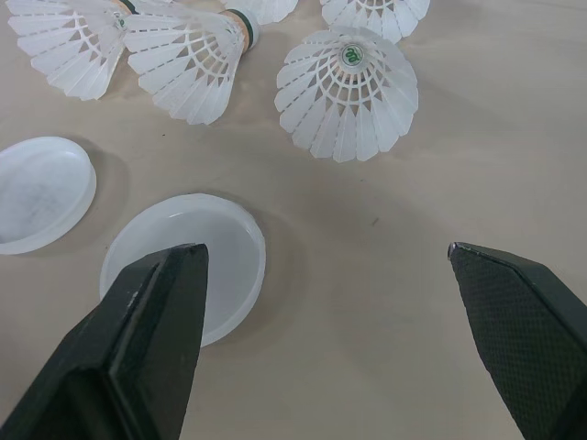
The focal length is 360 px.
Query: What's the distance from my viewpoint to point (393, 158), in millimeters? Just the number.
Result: 169
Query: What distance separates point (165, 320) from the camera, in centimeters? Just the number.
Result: 6.4
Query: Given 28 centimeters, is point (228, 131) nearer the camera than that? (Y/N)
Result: Y
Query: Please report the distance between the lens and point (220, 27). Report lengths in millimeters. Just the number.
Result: 200
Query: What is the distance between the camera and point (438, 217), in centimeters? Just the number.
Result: 15.0
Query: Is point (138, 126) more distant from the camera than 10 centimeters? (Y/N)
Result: Y
